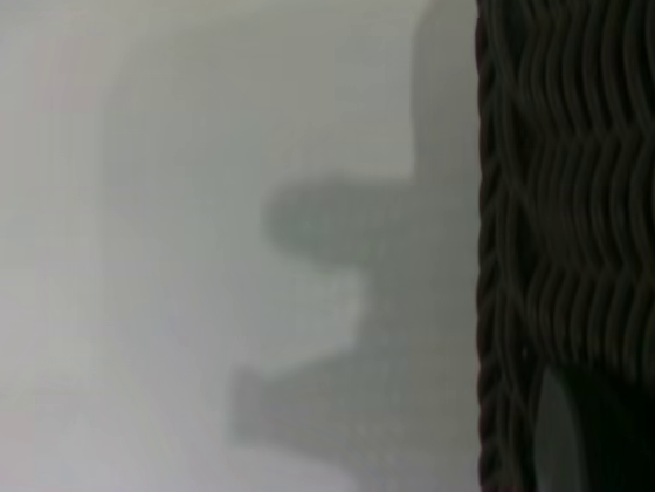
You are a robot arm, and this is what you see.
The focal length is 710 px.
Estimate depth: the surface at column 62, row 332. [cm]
~28.3cm

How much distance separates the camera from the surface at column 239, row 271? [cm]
~27.6cm

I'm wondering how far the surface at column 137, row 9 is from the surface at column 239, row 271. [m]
~0.111m

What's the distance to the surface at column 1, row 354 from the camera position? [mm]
~285mm

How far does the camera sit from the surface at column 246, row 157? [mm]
~278mm

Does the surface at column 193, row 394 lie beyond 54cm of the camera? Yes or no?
No

